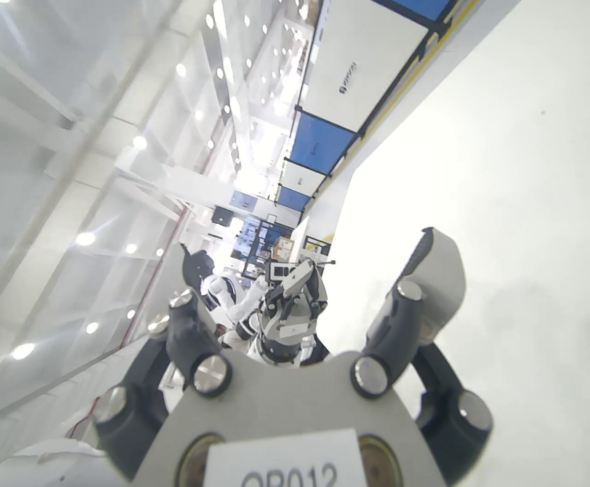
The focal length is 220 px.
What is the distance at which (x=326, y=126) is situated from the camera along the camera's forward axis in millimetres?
3127

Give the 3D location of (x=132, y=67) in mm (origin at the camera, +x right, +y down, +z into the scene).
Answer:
(-3278, -3233, 4013)

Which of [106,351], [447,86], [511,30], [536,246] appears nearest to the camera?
[536,246]

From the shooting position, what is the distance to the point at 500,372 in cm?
17.1

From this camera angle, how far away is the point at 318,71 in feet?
7.894

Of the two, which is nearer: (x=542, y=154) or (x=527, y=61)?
(x=542, y=154)

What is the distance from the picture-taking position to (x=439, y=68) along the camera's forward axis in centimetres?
164.8

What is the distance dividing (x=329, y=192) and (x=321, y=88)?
1.703 meters

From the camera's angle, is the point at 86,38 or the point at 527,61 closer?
the point at 527,61

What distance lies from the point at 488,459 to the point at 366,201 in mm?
493

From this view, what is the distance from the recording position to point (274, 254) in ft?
6.899

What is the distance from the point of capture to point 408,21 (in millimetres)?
1833

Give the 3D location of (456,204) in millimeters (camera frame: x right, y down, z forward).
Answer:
(210, -38, 277)

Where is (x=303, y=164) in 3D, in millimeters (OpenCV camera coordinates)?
(116, -1360, 4140)

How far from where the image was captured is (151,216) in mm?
5246

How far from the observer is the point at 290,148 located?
12.546ft

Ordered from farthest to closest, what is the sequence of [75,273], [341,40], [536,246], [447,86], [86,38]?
[75,273] > [86,38] > [341,40] > [447,86] > [536,246]

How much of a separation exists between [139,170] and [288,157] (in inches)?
116.67

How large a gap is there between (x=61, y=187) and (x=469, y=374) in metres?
5.580

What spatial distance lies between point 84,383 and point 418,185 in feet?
23.328

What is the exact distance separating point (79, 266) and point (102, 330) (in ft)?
6.393

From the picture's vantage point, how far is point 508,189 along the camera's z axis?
0.219m

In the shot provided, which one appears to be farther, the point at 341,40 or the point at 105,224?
the point at 105,224
